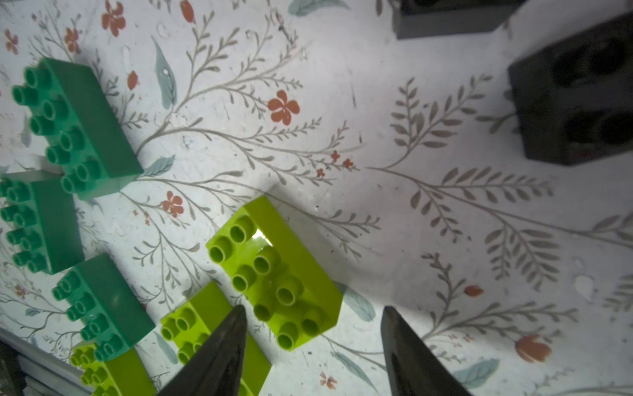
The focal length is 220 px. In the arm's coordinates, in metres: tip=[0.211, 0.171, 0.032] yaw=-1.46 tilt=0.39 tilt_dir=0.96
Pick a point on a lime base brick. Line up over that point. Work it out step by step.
Lime base brick: pixel (273, 270)
Going straight down, the gripper lands at: (318, 314)
Offset right in the picture ~ -0.020 m
Offset up in the picture ~ 0.016 m
Picture right, in the arm's axes = (cos(yaw), sin(yaw)) = (cos(-1.46), sin(-1.46)) = (0.111, -0.994)
Picture up, in the arm's axes = (-sin(yaw), cos(yaw)) = (0.994, 0.111)
Move = offset right * picture right + offset up * picture up = -0.020 * (0.111, -0.994) + 0.016 * (0.994, 0.111) = (0.014, 0.022) m
Goal = tip + move = (0.211, 0.171) + (0.014, 0.022) = (0.225, 0.193) m
Length of the move = sqrt(0.014**2 + 0.022**2) = 0.026 m
Lined up before moving (within 0.02 m)? 0.026 >= 0.02, so no
